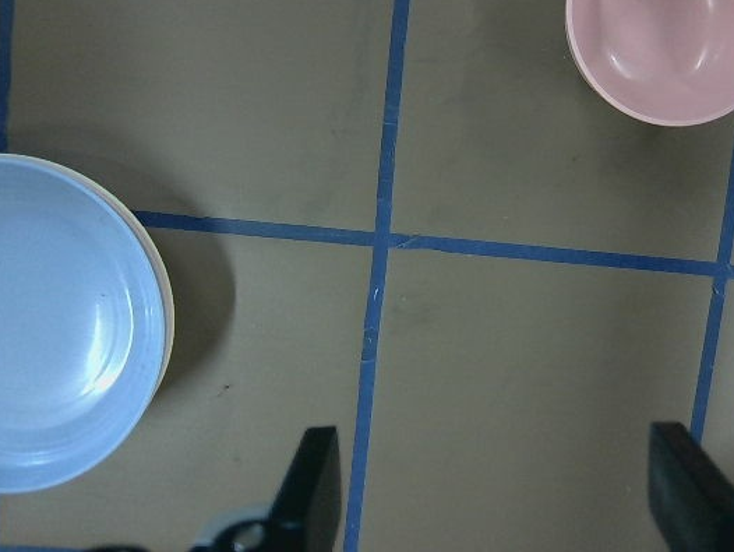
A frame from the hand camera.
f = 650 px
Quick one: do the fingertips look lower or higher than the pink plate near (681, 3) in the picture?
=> lower
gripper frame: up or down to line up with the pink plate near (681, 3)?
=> up
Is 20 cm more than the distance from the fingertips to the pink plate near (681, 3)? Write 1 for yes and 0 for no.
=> 0
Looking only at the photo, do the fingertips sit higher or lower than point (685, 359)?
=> lower
